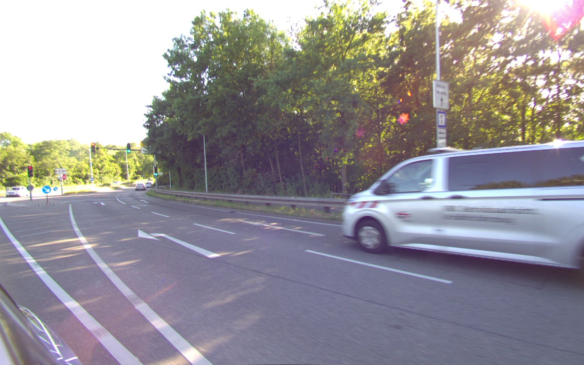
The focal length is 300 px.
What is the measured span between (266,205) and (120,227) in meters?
8.00

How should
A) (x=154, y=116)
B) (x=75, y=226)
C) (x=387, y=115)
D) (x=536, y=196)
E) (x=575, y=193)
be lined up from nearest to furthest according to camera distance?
(x=575, y=193), (x=536, y=196), (x=75, y=226), (x=387, y=115), (x=154, y=116)

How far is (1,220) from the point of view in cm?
1374

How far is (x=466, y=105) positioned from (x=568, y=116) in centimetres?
376

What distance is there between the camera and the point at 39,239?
27.8ft

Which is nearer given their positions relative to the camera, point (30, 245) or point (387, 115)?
point (30, 245)

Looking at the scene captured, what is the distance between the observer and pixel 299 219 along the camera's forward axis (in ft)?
39.1

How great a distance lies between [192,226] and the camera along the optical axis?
1047cm

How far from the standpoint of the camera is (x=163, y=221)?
12.2 m

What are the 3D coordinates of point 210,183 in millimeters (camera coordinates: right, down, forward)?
(-7485, 215, 29311)

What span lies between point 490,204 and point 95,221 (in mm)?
13514

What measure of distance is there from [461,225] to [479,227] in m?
0.25

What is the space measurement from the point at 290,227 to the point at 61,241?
21.0 feet

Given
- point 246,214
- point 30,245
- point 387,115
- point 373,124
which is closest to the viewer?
point 30,245

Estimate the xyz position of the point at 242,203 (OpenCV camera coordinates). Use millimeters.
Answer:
(-2446, 1143, 16656)

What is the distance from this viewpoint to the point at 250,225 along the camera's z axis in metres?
10.4

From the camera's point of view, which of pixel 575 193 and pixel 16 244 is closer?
pixel 575 193

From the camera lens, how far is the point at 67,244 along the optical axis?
7.65 metres

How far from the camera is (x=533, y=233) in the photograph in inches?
166

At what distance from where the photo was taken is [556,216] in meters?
4.02

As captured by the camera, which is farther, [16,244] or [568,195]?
[16,244]

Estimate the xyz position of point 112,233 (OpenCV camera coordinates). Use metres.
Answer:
(-5.28, 1.53, 9.17)

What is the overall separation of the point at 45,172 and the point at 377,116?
3566 inches
